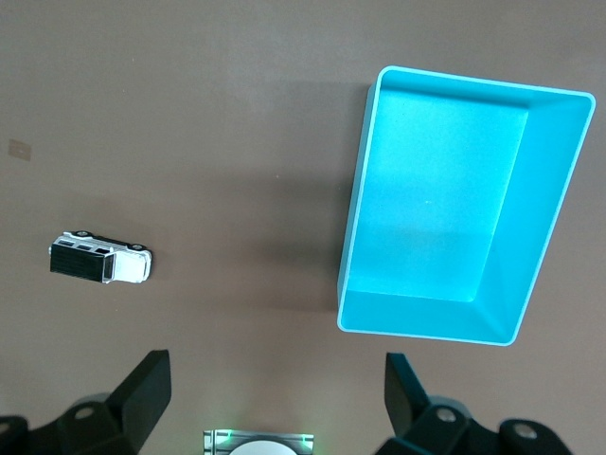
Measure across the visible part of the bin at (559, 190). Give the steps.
Real size ≈ 32.0 cm
Opposite edges: (444, 339), (483, 80)
Apparent size = √((483 − 444)² + (339 − 80)²) = 262 px
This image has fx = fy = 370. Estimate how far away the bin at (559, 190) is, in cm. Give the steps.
Distance = focal length × real size ÷ apparent size = 370 × 32.0 ÷ 262 = 45.2 cm
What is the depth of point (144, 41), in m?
0.458
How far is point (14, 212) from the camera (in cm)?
52.5
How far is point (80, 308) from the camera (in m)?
0.572
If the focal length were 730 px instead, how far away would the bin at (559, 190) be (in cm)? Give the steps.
Distance = focal length × real size ÷ apparent size = 730 × 32.0 ÷ 262 = 89.2 cm
